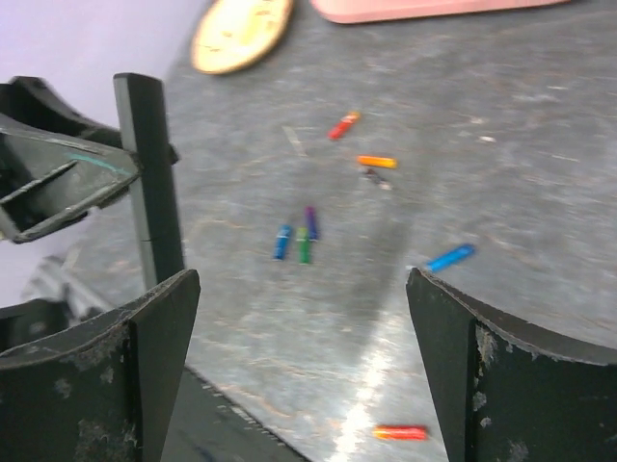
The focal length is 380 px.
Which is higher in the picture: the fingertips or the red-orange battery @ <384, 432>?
The fingertips
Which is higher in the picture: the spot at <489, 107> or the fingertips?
The spot at <489, 107>
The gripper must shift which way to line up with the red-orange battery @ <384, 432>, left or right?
Right
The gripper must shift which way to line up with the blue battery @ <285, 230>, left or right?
Left
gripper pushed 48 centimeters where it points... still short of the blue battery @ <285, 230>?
No
